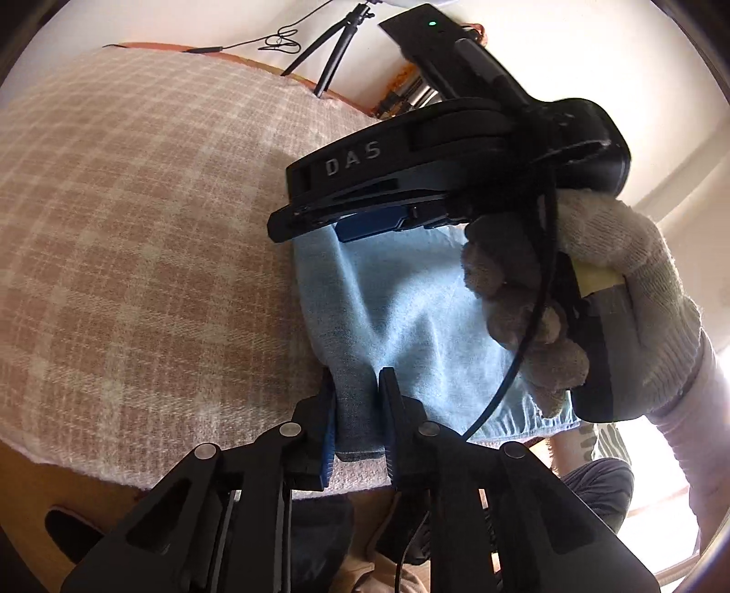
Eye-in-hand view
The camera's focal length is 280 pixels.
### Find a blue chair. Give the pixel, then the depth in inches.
can't see any blue chair

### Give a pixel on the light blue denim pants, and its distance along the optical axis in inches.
[402, 292], 7 inches

